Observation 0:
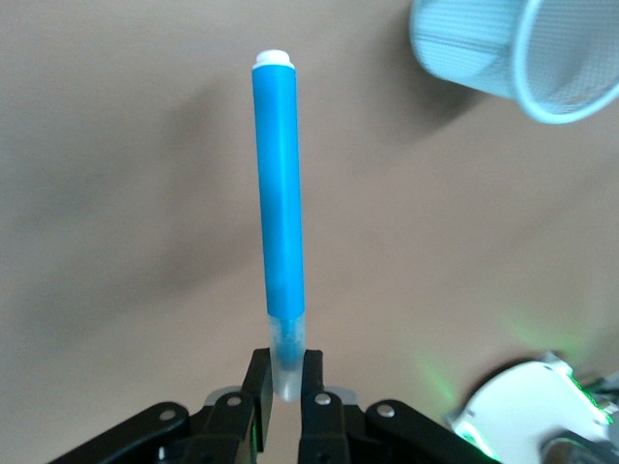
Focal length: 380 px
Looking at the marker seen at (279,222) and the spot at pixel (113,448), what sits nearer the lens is the spot at pixel (113,448).
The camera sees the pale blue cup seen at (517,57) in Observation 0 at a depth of 16.6 centimetres.
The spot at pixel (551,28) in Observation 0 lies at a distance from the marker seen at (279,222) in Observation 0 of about 22.5 centimetres.
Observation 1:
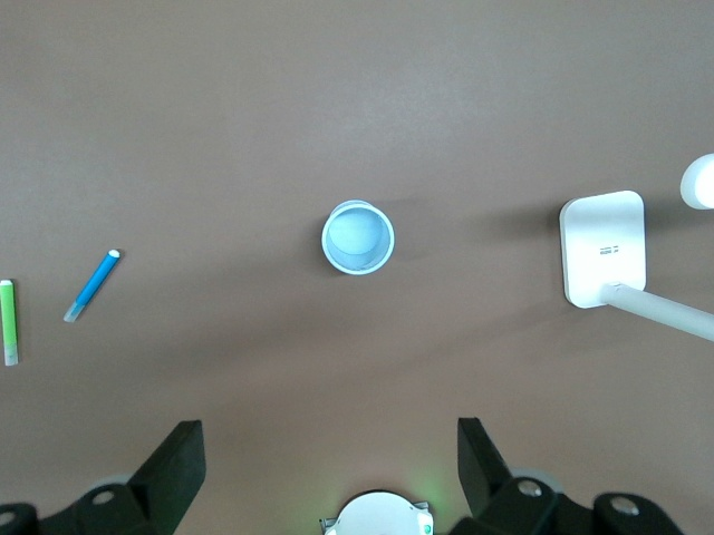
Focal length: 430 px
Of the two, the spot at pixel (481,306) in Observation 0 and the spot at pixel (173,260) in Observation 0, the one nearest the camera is the spot at pixel (173,260) in Observation 0.
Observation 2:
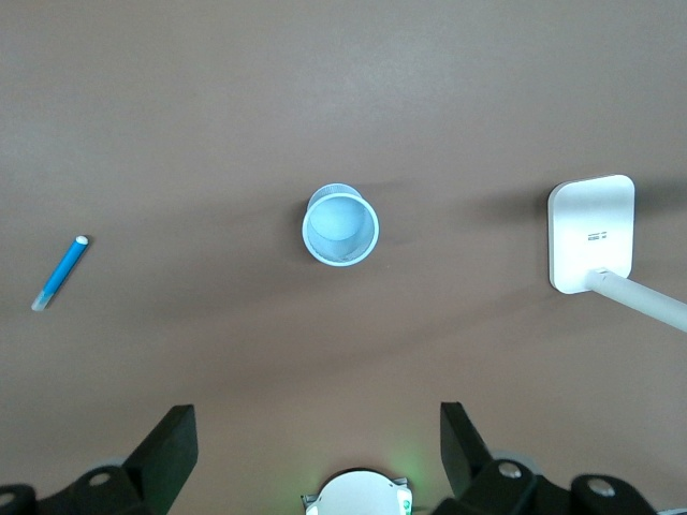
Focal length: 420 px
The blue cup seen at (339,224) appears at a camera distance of 58.0 centimetres.
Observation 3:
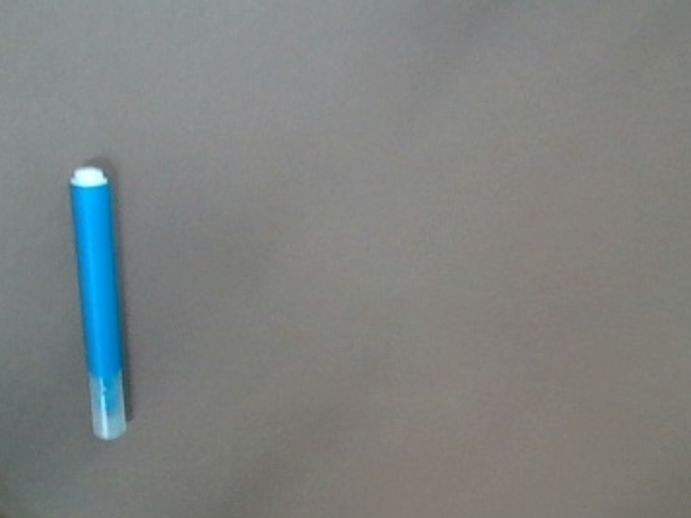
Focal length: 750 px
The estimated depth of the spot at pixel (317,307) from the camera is 39.5 centimetres.
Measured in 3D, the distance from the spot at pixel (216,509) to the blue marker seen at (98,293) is 14.3 centimetres.
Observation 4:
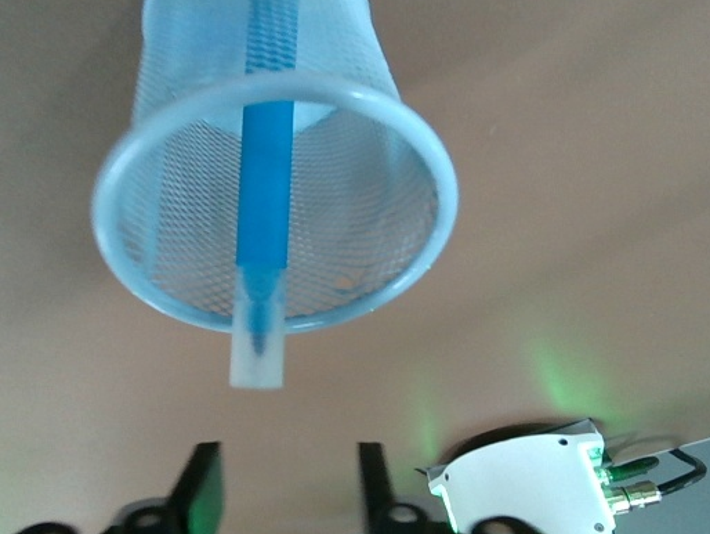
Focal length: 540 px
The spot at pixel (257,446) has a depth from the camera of 47.4 centimetres.
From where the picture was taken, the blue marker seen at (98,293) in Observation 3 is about 35.3 centimetres away.
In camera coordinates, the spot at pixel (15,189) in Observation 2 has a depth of 54.7 centimetres.
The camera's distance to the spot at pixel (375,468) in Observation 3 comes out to 43.0 centimetres.
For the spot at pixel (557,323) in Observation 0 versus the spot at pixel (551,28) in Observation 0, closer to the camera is the spot at pixel (551,28) in Observation 0.
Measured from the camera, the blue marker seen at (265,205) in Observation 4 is 15.4 centimetres away.
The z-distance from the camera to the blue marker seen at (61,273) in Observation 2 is 56.7 centimetres.
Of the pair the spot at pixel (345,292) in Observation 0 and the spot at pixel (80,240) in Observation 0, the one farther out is the spot at pixel (345,292) in Observation 0.
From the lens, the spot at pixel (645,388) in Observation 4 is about 49.7 centimetres away.
